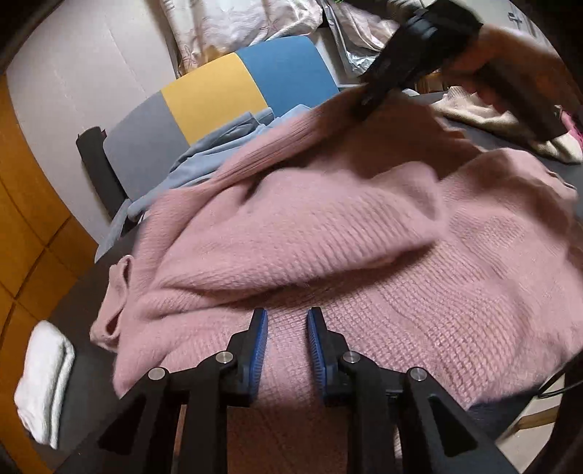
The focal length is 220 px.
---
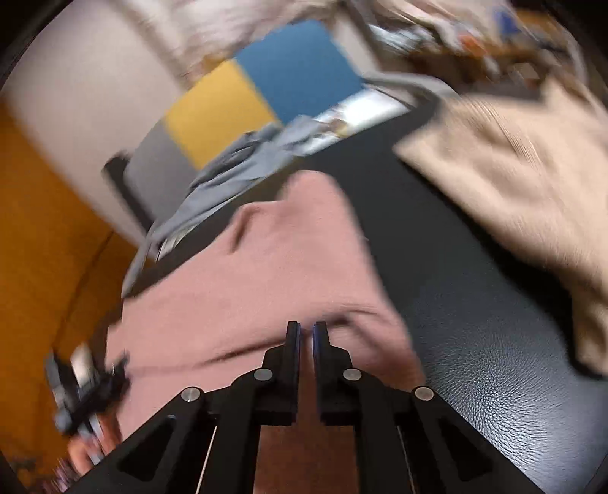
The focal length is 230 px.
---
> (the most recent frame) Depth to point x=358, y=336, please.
It's 12.2 cm away.
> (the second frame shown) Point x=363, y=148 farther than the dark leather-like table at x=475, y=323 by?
About 18.8 cm.
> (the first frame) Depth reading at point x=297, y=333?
Close to 10.7 cm.
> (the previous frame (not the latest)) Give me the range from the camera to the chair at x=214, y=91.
I'd say 74.2 cm.
